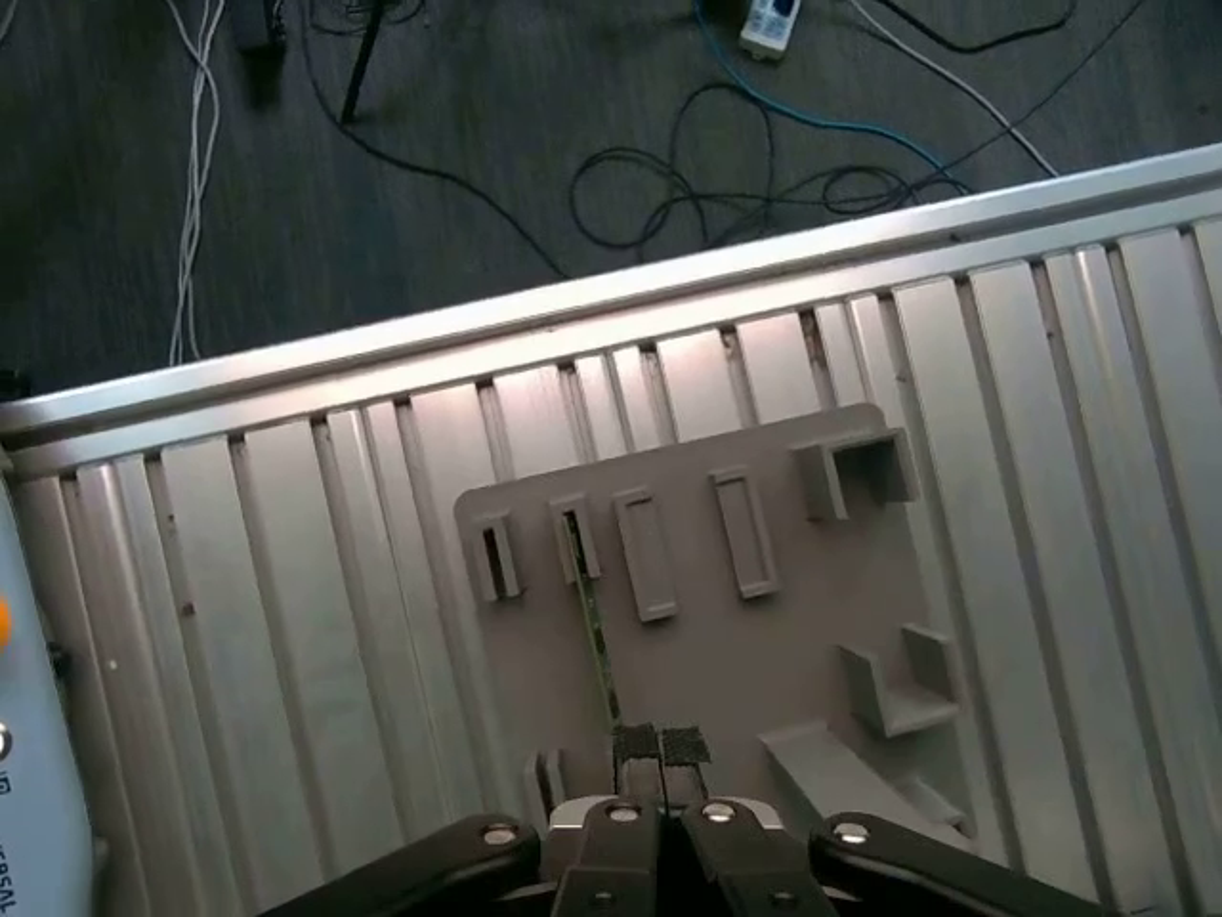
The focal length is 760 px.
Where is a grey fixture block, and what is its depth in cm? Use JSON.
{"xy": [871, 457], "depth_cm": 34.6}
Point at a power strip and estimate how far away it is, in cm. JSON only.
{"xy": [766, 33], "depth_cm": 121.2}
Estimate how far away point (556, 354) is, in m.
0.362
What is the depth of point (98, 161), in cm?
120.0
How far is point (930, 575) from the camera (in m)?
0.363
